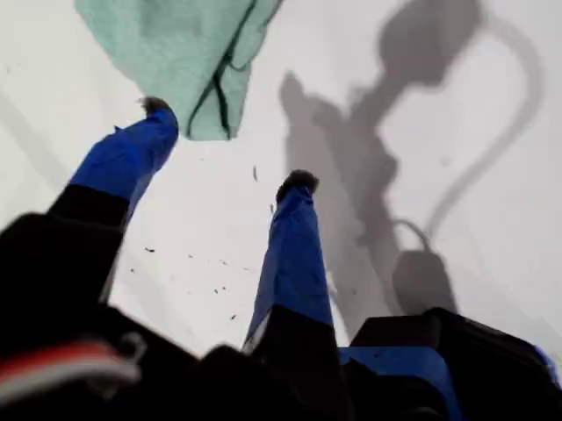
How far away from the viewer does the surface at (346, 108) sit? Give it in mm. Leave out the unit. 258
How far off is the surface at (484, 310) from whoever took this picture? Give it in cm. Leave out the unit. 24.3
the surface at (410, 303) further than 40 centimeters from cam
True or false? false
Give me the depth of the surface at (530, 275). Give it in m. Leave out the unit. 0.231
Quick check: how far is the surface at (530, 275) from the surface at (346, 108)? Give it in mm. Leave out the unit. 137
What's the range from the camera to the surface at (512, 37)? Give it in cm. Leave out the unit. 21.7
